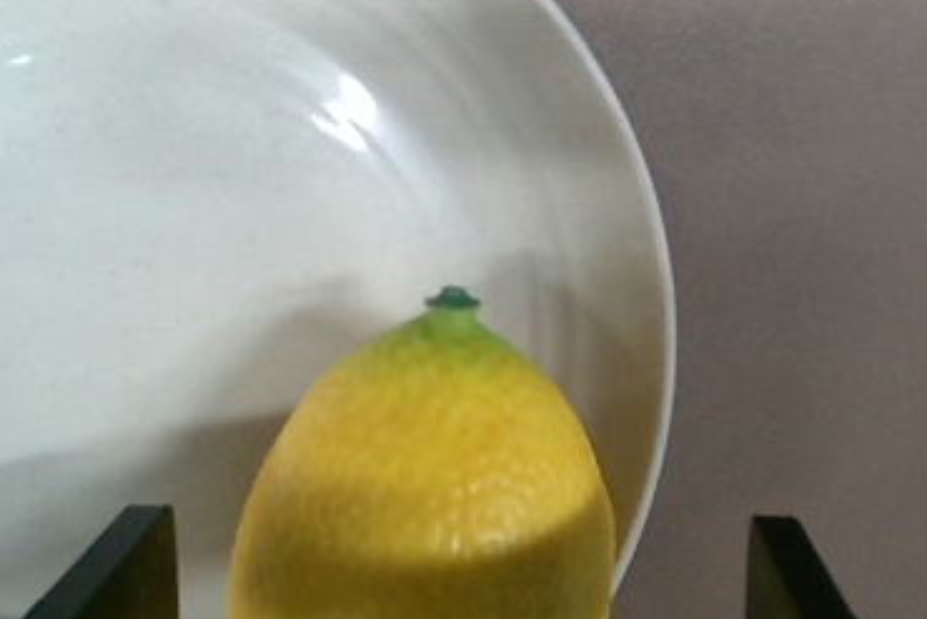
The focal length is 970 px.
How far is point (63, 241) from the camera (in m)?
0.167
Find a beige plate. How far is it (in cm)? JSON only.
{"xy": [91, 159], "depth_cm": 16.7}
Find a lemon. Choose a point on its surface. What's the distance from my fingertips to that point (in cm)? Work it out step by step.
Where the fingertips would meet: at (463, 561), depth ≈ 16.4 cm
Lemon: at (424, 555), depth ≈ 13.6 cm
Forward = object depth - fingertip depth = 13.6 - 16.4 = -2.8 cm
Right of the fingertips ≈ -0.4 cm
Down from the fingertips ≈ -1.1 cm
Distance = √(forward² + right² + down²) = √((-2.8)² + (-0.4)² + (-1.1)²) = 3.0 cm
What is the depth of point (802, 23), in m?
0.222
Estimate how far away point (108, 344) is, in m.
0.171
